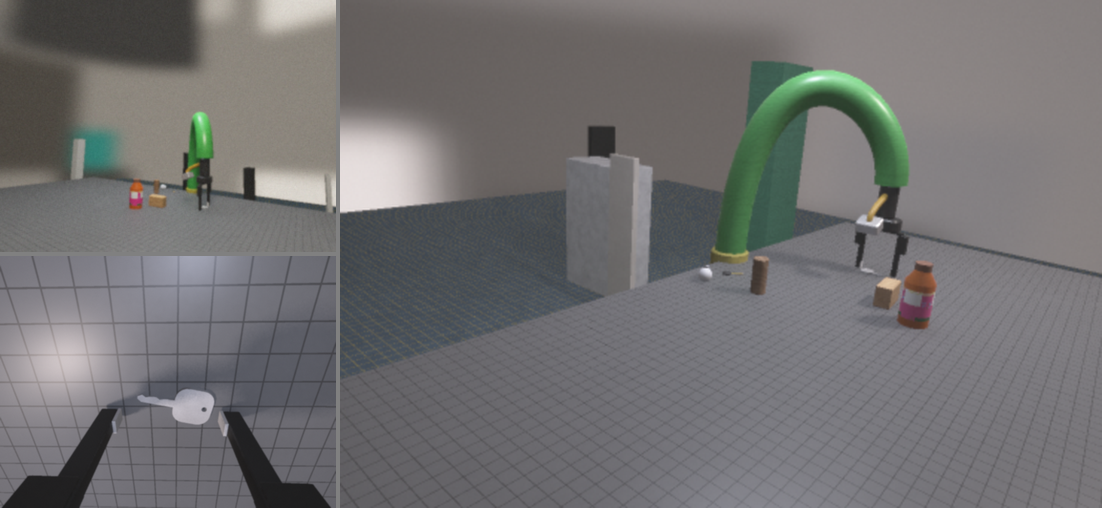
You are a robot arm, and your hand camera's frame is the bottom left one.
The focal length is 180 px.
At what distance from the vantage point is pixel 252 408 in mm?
133

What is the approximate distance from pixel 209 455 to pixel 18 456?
164 millimetres

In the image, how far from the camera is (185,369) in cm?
12.2

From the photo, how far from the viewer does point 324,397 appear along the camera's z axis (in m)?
0.128

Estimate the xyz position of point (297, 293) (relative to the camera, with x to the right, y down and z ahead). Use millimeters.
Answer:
(73, -50, 102)

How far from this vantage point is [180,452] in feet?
0.496

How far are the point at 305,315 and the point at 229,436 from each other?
0.278 feet

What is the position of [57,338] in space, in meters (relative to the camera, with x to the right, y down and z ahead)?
(-0.070, -0.028, 0.115)

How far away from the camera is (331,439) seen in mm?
142

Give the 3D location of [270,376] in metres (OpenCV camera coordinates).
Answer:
(0.069, -0.003, 0.122)

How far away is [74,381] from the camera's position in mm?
127

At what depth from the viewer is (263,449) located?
148mm

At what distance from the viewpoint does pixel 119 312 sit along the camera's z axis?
10.8 centimetres

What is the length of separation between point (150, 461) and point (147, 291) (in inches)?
5.19

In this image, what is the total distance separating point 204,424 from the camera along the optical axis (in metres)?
0.139
